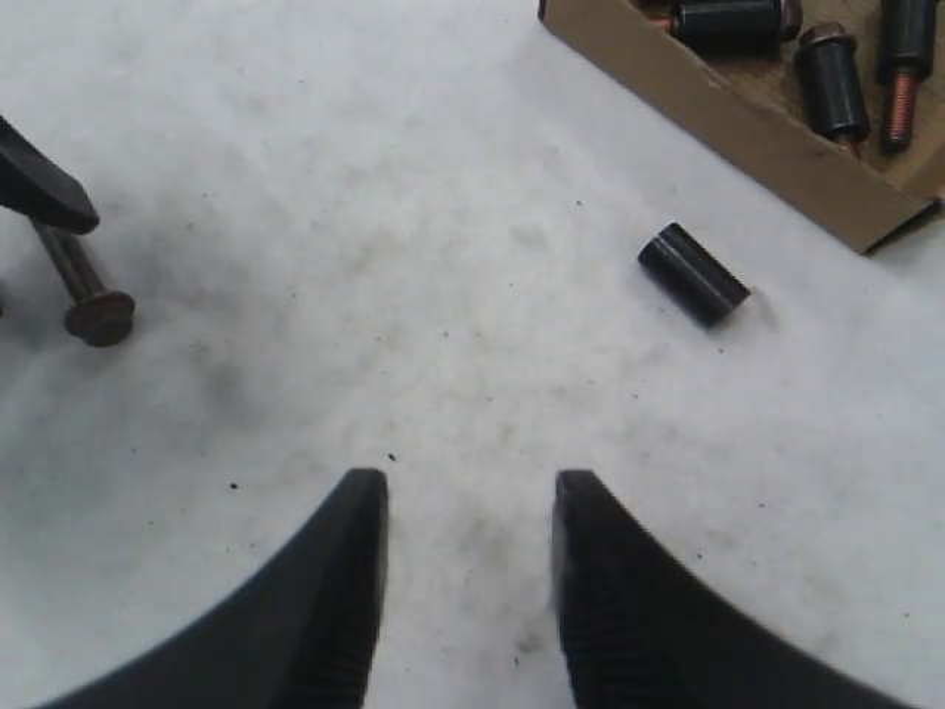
I want to know how far the sleeve located at x=694, y=275 is from the box located at x=709, y=111. No need to be exact.
6 cm
From this photo, how wide is the sleeve located at x=694, y=275? No need to be exact.
2 cm
How long is the sleeve located at x=694, y=275 physically? No need to be exact.
3 cm
The box located at x=709, y=111 is how far from the camera? No need to be exact.
24 cm
